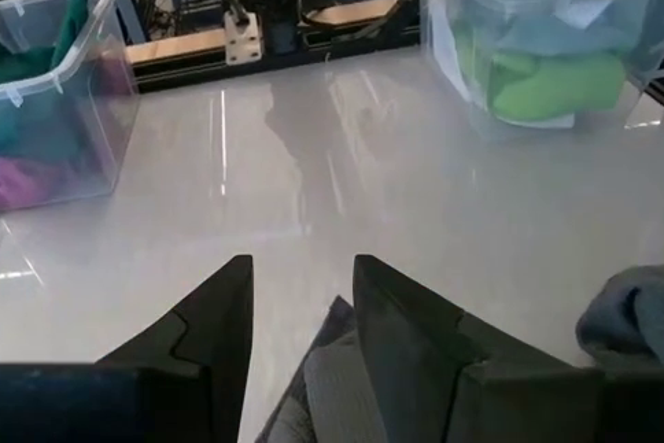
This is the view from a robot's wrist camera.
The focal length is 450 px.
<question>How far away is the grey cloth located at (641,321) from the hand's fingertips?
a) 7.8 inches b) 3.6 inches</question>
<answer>a</answer>
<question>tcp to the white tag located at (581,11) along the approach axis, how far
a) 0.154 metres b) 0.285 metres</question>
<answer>b</answer>
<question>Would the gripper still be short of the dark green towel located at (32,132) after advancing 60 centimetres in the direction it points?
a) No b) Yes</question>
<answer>a</answer>
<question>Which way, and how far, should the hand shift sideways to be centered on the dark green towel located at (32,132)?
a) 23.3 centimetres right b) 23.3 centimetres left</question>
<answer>b</answer>
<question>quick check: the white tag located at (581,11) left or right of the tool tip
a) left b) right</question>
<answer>b</answer>
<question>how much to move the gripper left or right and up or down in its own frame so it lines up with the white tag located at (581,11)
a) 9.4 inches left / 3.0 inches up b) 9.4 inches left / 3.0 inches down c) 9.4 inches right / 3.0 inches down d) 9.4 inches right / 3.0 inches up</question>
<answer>d</answer>
